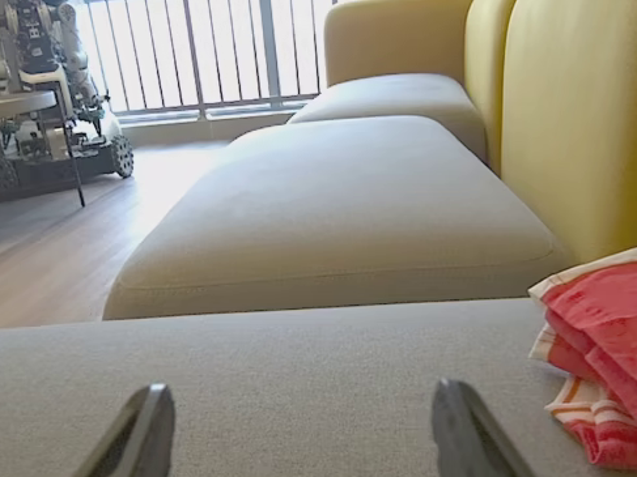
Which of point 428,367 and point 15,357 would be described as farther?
point 15,357

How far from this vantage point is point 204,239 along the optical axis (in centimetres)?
83.6

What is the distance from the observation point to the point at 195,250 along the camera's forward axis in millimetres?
819

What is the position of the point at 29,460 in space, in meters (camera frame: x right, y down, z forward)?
(-0.161, 0.124, 0.349)

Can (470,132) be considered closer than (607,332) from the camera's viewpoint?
No

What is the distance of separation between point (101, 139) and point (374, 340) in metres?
2.95

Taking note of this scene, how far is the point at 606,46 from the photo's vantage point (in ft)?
2.38

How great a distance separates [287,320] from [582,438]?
242 millimetres

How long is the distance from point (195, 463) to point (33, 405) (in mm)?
142

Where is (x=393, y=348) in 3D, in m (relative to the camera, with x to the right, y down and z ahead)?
(0.050, 0.074, 0.436)

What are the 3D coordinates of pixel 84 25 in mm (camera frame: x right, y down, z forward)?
(-1165, -1057, 3295)

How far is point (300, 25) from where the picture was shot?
3.98 m

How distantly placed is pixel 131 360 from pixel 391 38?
259.4 cm

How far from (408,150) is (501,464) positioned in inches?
44.93

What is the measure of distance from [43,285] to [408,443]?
172.2cm

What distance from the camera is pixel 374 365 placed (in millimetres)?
415

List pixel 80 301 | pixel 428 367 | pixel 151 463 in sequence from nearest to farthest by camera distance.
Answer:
pixel 151 463
pixel 428 367
pixel 80 301

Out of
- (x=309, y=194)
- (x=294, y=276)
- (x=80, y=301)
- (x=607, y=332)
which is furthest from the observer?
(x=80, y=301)

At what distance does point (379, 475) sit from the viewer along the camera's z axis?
1.023 ft

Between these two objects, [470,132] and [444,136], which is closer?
[444,136]

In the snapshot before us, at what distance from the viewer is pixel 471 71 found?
228.3cm

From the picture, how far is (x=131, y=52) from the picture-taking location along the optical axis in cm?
418.3

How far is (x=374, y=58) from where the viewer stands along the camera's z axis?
2895mm
